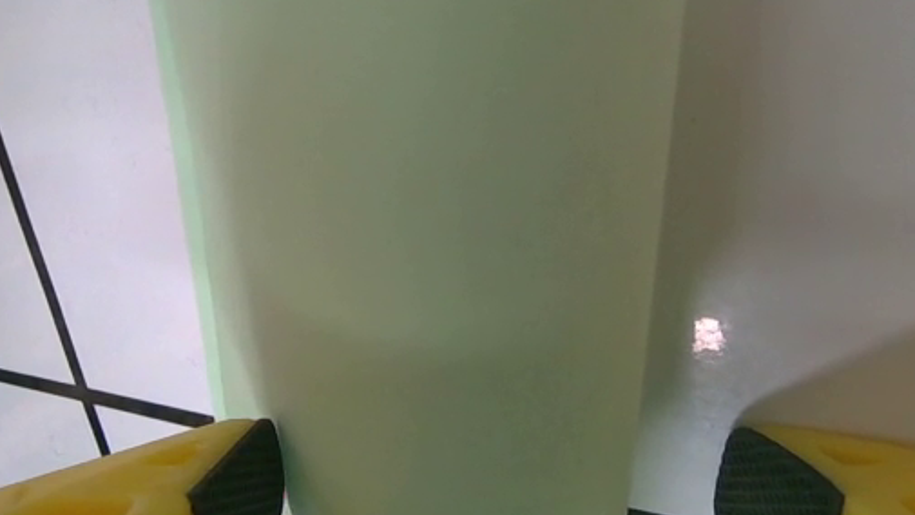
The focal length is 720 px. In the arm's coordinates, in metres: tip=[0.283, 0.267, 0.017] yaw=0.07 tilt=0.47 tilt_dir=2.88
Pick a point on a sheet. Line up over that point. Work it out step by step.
Sheet: pixel (424, 107)
Where the gripper would land: (511, 451)
Offset right in the image ≈ -0.009 m
Offset up in the image ≈ 0.046 m
Image right, in the arm's axes = (cos(yaw), sin(yaw)) = (cos(0.07), sin(0.07)) = (0.998, 0.070)
Image up, in the arm's axes = (-sin(yaw), cos(yaw)) = (-0.070, 0.998)
Move = offset right × image right + offset up × image up = -0.009 × (0.998, 0.070) + 0.046 × (-0.070, 0.998) = (-0.012, 0.045) m
New position = tip + move = (0.283, 0.267) + (-0.012, 0.045) = (0.271, 0.312) m
Distance to move = √((-0.012)² + 0.045²) = 0.047 m
Lined up to begin with (within 0.02 m)? 0.047 ≥ 0.02, so no
